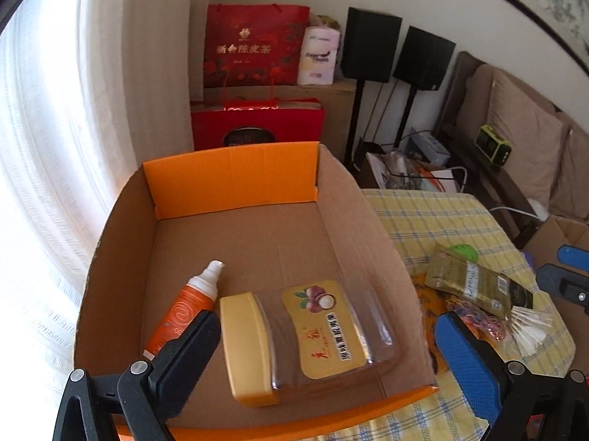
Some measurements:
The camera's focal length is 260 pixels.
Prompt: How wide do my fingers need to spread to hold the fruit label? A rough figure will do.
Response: 5 cm

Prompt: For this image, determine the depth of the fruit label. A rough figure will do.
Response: 18 cm or so.

